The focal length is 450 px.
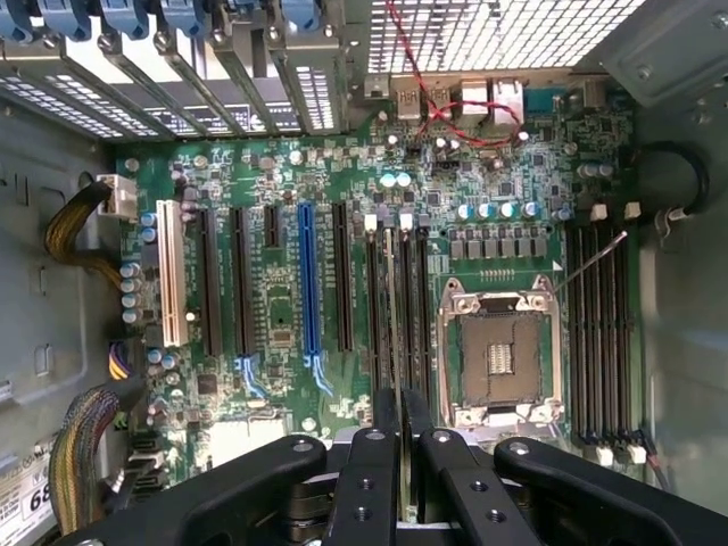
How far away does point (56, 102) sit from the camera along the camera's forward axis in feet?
0.674

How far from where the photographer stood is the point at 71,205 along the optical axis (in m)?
0.208

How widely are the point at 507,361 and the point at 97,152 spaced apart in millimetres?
282

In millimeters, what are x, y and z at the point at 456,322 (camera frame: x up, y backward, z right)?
(-28, -282, 59)

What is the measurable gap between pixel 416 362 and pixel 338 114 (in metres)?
0.154

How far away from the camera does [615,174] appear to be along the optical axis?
0.282 m

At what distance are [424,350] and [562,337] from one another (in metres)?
0.089

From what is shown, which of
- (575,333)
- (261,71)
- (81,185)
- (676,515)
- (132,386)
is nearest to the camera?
(676,515)

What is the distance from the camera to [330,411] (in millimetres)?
282

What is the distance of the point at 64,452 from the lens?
19.3 cm

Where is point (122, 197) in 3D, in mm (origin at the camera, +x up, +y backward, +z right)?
(46, -254, -138)

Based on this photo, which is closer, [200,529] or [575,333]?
[200,529]

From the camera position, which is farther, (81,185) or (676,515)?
(81,185)

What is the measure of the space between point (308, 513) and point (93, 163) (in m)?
0.254

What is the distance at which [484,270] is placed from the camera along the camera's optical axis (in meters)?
0.281

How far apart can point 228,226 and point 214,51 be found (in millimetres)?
125

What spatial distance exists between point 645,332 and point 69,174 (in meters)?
0.354

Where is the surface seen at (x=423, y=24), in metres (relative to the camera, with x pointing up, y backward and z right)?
(0.108, -0.189, 0.026)

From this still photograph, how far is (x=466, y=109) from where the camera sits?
25.0cm

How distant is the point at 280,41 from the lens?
0.545 ft

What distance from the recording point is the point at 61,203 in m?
0.235

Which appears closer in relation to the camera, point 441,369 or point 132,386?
point 132,386

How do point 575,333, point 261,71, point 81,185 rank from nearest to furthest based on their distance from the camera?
point 261,71, point 81,185, point 575,333
